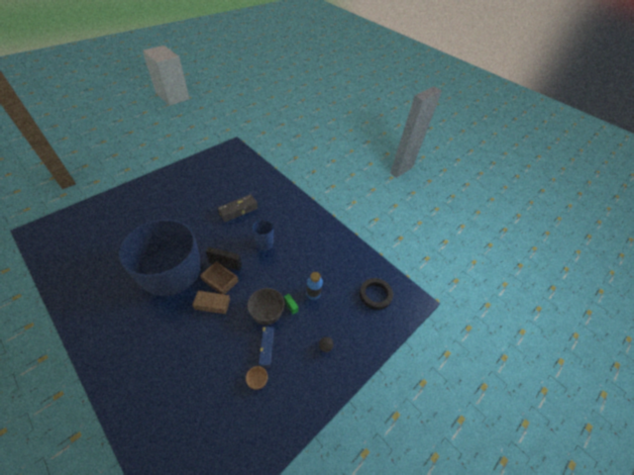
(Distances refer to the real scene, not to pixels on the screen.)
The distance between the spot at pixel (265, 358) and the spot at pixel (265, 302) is 18.9 centimetres.
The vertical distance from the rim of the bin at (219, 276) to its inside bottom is 2.5 centimetres.
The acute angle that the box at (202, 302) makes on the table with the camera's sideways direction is 7 deg.
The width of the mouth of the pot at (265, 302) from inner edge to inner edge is 10.6 centimetres.
